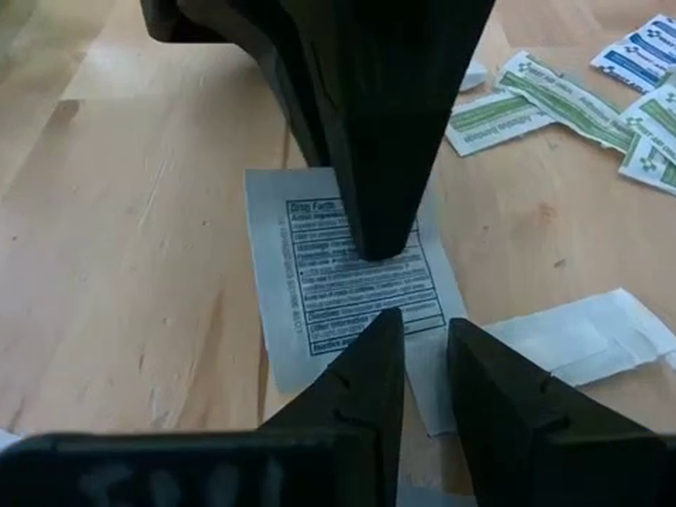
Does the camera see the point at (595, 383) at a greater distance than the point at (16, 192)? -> no
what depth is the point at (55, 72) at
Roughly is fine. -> 19 cm
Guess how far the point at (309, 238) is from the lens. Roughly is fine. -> 12 cm
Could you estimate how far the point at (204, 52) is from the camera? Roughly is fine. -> 19 cm
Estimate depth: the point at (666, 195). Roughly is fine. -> 13 cm
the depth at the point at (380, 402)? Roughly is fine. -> 7 cm
